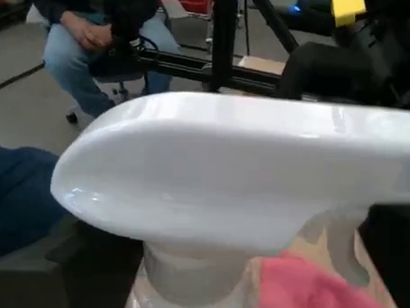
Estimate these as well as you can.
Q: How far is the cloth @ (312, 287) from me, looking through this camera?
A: Approx. 11.3 in.
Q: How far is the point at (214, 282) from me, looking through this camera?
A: Approx. 3.6 in.
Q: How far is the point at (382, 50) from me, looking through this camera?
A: Approx. 6.9 in.
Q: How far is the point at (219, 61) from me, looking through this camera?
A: Approx. 23.8 in.
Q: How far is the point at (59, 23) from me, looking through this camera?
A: Approx. 46.8 in.
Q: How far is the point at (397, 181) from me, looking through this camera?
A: Approx. 2.7 in.
